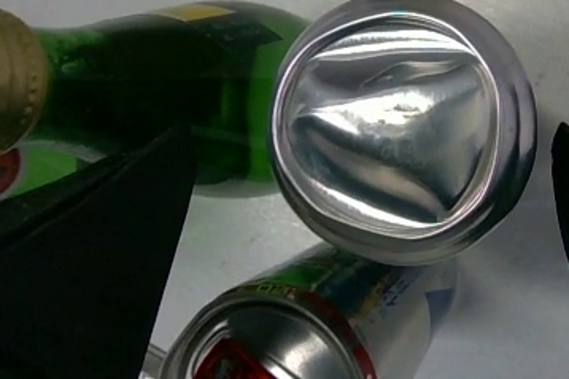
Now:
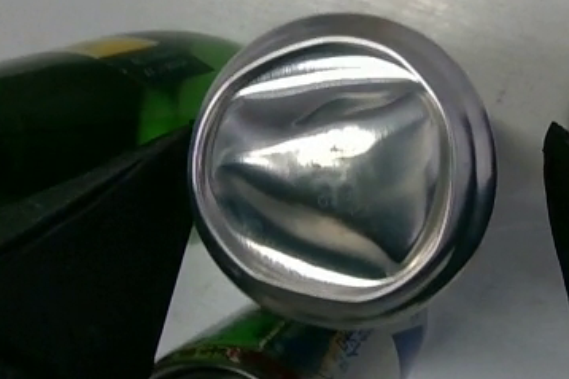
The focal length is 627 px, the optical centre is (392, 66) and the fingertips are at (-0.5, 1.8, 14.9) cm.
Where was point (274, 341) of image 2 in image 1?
[324, 285]
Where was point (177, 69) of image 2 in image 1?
[252, 36]
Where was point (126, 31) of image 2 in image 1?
out of view
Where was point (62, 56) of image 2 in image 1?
[156, 18]
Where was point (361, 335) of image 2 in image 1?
[401, 286]
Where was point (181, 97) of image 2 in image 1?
[256, 61]
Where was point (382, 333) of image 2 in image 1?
[417, 289]
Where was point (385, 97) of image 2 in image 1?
[443, 66]
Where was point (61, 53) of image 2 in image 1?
[153, 15]
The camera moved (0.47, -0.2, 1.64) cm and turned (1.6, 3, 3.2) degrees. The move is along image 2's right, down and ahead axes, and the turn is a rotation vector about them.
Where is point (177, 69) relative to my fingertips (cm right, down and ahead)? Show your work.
In image 1: (252, 36)
Lens distortion: small
Corrected for the turn = (252, 36) rotated by (-1.6, -3, -3.2) degrees = (216, 62)
Disparity in x = 216 - 177 = 39 px
Pixels from centre = 216 - 392 = -176 px
Depth = (focal length * move right - pixels from centre * move ahead) / disparity = (627 * 0.47 - (-176) * 1.64) / 39 = (294.69 - (-288.64)) / 39 = 583.33 / 39 = 15.0 cm
Right of the camera = (x - centre x) * depth / focal length = (177 - 392) * 15.0 / 627 = -5.1 cm
Down from the camera = (y - centre y) * depth / focal length = (69 - 66) * 15.0 / 627 = 0.1 cm
From the fingertips = (right, down, depth) - fingertips = (-5.1, 0.1, 15.0) - (-0.5, 1.8, 14.9) = (-4.6, -1.7, 0.1) cm
Between the fingers? maybe
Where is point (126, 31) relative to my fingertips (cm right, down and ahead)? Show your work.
In image 1: out of view, so can't triangulate
Depth by eye ~ 27.9 cm
Right of the camera = (x - centre x) * depth / focal length = (126 - 392) * 27.9 / 627 = -11.8 cm
Down from the camera = (y - centre y) * depth / focal length = (31 - 66) * 27.9 / 627 = -1.6 cm
From the fingertips = (right, down, depth) - fingertips = (-11.8, -1.6, 27.9) - (-0.5, 1.8, 14.9) = (-11.3, -3.4, 13.0) cm
Between the fingers? no
